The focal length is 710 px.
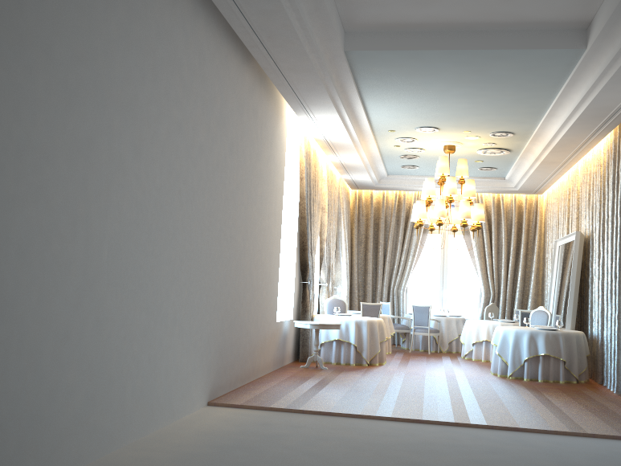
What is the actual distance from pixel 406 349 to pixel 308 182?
6.09 meters

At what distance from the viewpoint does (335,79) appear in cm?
979

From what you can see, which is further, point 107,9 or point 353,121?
point 353,121

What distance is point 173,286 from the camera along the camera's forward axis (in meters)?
6.77

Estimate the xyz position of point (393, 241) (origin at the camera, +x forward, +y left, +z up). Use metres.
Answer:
(19.09, -2.21, -0.22)

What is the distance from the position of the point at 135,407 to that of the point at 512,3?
5.74 meters

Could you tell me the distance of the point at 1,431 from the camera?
13.5ft

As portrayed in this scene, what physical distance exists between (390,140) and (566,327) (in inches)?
188

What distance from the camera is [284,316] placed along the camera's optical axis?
504 inches

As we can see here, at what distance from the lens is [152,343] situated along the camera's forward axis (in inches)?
249

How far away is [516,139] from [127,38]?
9477 millimetres

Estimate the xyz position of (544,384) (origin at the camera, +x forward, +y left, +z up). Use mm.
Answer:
(11459, -3727, -2412)

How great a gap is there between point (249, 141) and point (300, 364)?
189 inches

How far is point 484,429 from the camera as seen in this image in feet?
24.4

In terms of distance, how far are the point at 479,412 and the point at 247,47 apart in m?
5.00

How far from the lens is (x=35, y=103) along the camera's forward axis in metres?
4.31

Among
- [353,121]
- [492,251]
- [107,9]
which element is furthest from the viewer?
[492,251]

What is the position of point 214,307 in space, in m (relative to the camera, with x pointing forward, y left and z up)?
(8.09, 1.09, -0.84)

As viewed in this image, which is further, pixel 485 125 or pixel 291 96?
pixel 485 125

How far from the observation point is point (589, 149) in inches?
503

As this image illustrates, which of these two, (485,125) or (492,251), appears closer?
(485,125)

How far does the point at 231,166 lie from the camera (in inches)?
337

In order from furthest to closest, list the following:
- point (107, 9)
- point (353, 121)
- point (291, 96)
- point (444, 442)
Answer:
point (353, 121) > point (291, 96) > point (444, 442) > point (107, 9)
